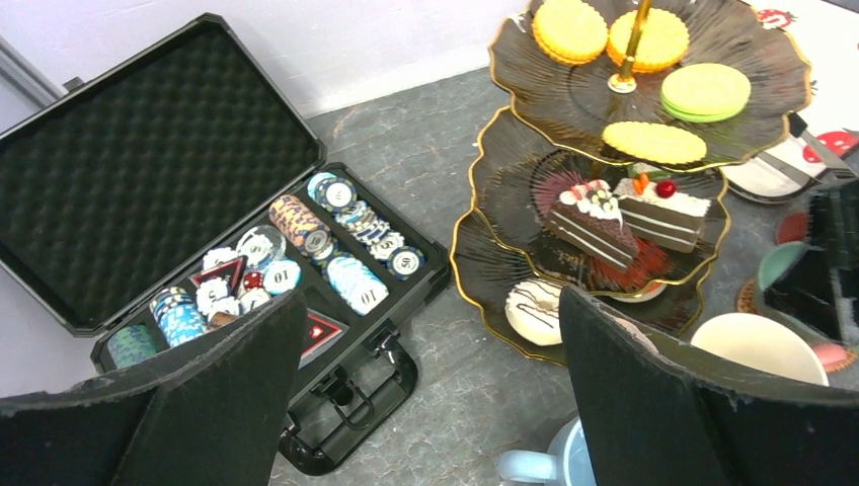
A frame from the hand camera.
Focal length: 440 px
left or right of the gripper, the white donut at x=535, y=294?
Right.
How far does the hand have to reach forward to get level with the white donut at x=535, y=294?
0.146 m.
